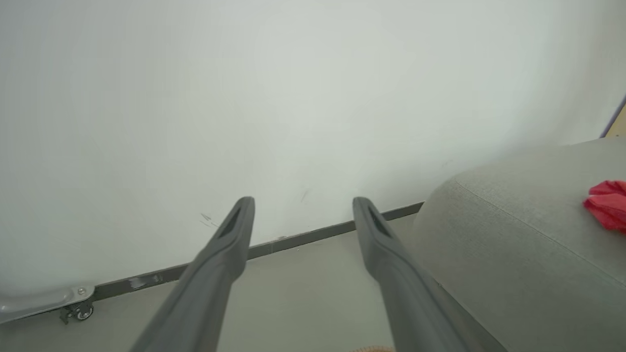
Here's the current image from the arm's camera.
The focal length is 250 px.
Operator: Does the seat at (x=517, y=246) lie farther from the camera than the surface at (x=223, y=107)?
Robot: No
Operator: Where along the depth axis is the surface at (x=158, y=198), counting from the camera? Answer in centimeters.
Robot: 56.5 cm
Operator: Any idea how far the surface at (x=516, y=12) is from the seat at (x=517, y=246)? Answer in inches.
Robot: 28.8 in
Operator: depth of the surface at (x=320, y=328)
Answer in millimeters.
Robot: 589 mm
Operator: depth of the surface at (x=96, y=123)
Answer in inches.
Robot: 17.9 in
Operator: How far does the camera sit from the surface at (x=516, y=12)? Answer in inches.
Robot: 28.8 in
